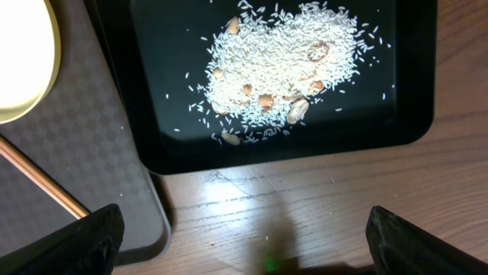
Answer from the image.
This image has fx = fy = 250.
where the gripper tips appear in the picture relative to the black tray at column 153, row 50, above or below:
below
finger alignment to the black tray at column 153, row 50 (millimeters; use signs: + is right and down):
-90, -46
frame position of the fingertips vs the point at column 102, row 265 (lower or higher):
higher
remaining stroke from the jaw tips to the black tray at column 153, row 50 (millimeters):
190
